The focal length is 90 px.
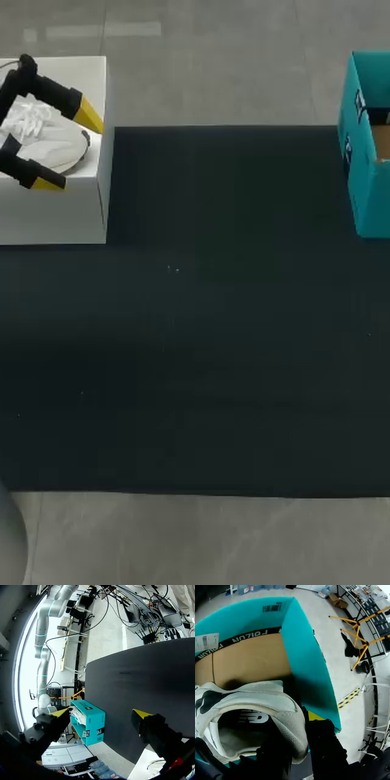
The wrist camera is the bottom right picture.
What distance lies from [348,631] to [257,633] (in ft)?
7.544

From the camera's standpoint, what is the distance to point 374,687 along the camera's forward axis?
1.730 m

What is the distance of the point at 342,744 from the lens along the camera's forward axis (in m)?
1.256

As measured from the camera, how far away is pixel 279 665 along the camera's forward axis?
0.246 meters

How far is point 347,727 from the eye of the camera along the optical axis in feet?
4.292

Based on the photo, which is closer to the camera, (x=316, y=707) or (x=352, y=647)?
(x=316, y=707)

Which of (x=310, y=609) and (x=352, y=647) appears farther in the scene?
(x=352, y=647)

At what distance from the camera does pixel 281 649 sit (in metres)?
0.250

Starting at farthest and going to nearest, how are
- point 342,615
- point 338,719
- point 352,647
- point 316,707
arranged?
1. point 342,615
2. point 352,647
3. point 316,707
4. point 338,719

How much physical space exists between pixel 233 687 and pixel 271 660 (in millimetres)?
141

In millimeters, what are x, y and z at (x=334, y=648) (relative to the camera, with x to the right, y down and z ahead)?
(728, -606, 1314)

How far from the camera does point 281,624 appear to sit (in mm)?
207

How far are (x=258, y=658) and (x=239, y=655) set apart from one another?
0.201 ft

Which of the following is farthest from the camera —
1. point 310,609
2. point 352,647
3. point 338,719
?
point 352,647

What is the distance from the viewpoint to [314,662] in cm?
13.7

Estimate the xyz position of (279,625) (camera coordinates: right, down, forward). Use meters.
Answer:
(-0.041, -0.166, 0.211)

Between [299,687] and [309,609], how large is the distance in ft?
6.007

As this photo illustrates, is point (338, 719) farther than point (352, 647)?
No

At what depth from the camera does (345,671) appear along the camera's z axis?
1.350 metres

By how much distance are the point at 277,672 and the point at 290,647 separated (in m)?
0.079

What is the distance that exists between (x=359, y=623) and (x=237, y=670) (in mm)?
2130

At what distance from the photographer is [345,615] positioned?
160.6 centimetres

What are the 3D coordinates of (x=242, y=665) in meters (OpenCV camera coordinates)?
(-0.147, -0.048, 0.216)
